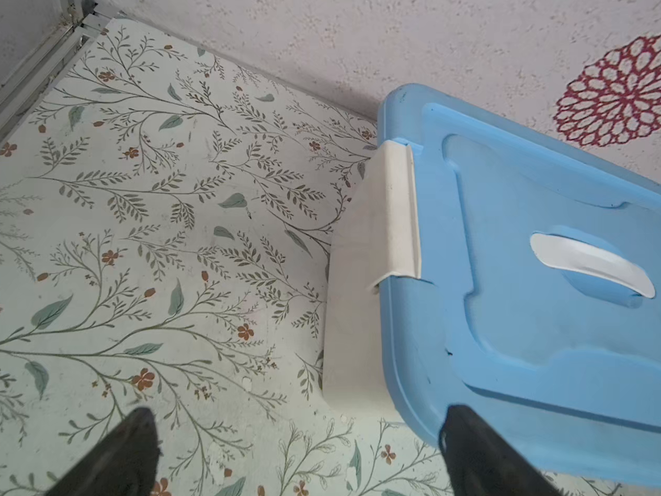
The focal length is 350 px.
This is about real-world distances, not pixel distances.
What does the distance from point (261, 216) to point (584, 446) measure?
1.019ft

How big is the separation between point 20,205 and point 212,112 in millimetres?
218

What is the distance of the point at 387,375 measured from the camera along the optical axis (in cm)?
18.5

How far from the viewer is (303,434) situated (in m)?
0.31

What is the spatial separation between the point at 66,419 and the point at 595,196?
454 mm

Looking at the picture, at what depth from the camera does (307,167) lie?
0.44m

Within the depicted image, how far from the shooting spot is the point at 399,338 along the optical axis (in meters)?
0.18

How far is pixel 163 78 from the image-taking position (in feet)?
1.36

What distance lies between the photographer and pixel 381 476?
0.33m

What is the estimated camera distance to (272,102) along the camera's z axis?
0.47 meters

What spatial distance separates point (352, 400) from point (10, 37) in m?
0.52

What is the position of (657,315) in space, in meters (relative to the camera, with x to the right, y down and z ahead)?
(0.233, 0.044, 0.273)

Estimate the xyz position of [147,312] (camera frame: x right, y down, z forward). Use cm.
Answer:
(-16.2, 5.2, 30.2)

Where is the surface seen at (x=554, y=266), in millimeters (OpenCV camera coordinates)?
(149, 11, 249)

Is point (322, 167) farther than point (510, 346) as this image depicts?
Yes

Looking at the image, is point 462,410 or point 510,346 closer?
point 462,410

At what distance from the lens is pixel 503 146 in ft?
0.97

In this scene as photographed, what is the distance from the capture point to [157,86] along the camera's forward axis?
0.41 metres

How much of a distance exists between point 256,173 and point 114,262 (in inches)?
6.92

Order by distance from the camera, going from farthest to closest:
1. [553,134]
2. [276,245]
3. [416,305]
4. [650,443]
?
[553,134] > [276,245] > [650,443] > [416,305]

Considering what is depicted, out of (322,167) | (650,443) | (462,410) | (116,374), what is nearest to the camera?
(462,410)

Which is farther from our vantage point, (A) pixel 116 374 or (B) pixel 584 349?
(A) pixel 116 374

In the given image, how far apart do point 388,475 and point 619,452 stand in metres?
0.18
